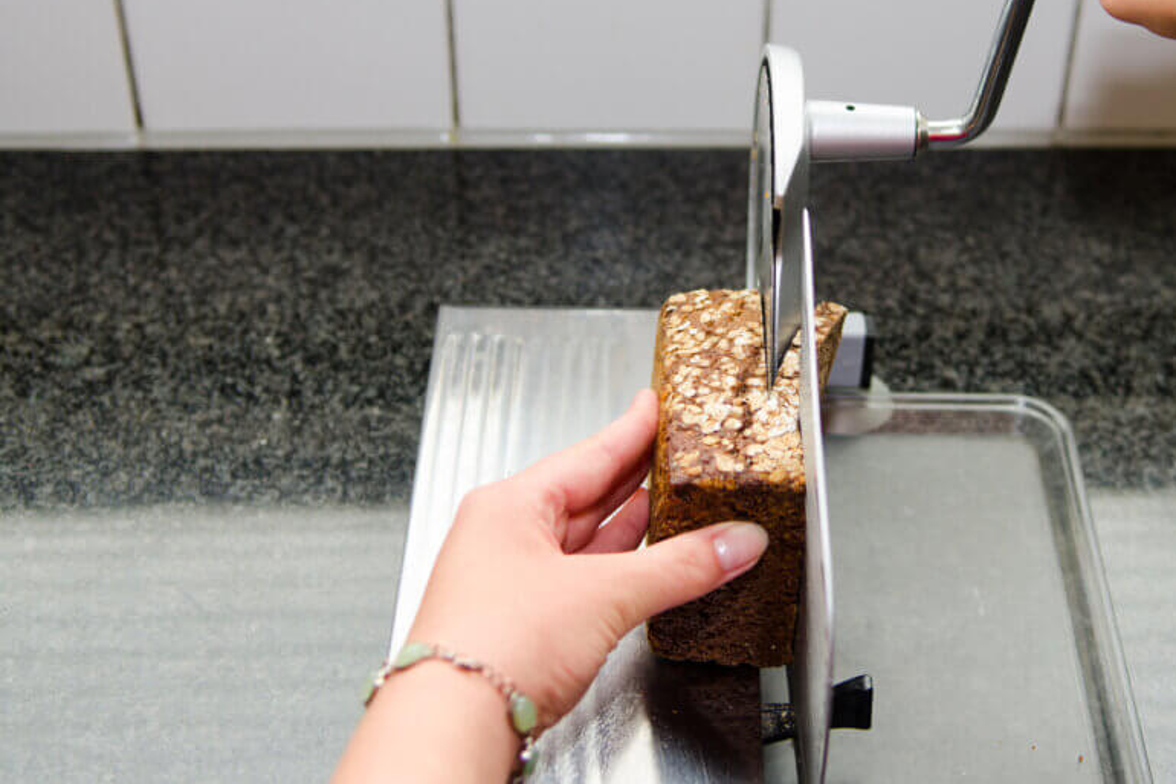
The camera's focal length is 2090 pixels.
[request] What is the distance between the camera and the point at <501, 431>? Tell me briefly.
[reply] The point at <501, 431> is at a depth of 99.2 cm.
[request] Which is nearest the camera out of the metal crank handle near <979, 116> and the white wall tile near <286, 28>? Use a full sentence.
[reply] Comparing the metal crank handle near <979, 116> with the white wall tile near <286, 28>, the nearer to the camera is the metal crank handle.
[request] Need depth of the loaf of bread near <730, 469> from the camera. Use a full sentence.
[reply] The loaf of bread near <730, 469> appears at a camera distance of 81.2 cm.
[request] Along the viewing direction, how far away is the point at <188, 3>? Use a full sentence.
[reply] In camera coordinates, the point at <188, 3> has a depth of 124.3 cm.
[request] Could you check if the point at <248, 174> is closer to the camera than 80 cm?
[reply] Nope.
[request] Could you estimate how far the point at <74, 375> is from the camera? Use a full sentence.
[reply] The camera is separated from the point at <74, 375> by 106.2 cm.
